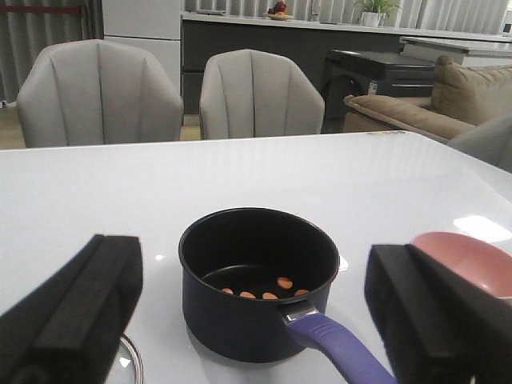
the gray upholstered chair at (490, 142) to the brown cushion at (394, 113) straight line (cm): 62.8
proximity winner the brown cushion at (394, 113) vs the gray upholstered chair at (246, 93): gray upholstered chair
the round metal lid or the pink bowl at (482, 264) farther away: pink bowl
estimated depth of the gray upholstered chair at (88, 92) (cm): 125.1
